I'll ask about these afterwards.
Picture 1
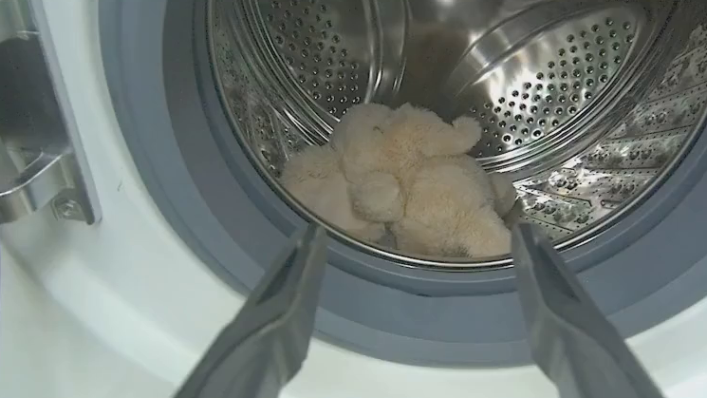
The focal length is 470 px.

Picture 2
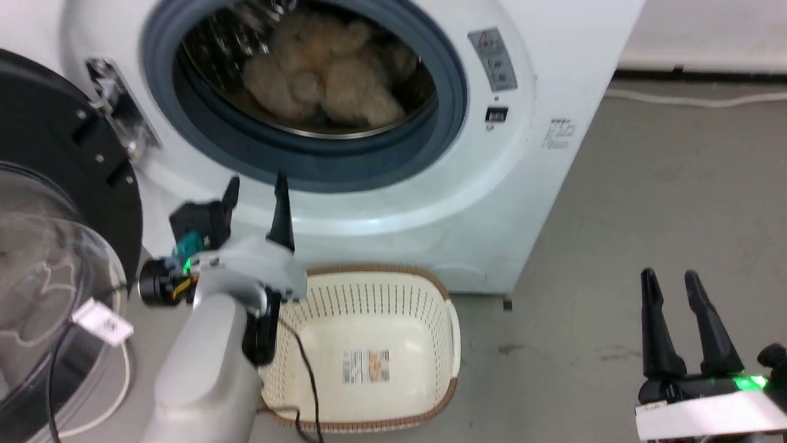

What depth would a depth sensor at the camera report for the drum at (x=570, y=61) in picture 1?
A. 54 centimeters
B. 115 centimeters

A

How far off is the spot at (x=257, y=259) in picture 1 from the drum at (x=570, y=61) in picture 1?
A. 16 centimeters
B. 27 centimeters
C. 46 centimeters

C

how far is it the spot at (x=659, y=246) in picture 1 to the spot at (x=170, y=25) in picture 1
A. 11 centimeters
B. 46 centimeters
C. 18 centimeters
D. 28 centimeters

D

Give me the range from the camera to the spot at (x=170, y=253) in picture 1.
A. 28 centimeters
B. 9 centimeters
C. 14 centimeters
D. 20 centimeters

A

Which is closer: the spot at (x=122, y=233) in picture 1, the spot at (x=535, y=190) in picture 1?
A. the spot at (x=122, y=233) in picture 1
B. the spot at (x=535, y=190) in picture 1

A

